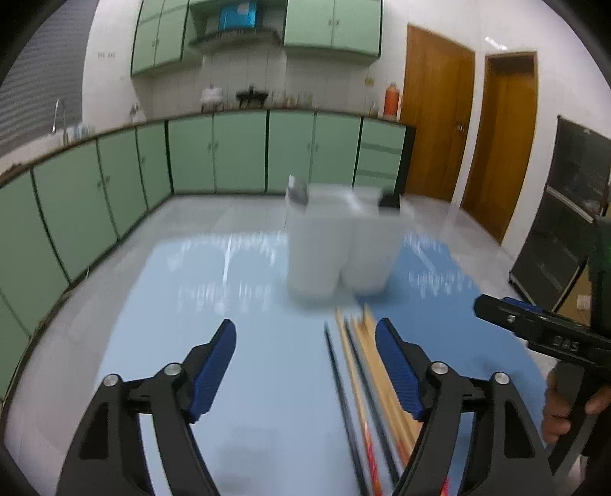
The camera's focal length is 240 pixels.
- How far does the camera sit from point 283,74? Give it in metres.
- 1.722m.
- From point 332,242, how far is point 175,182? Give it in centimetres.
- 214.9cm.
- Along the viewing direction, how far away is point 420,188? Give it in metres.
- 2.372m.
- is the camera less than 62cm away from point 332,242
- Yep.
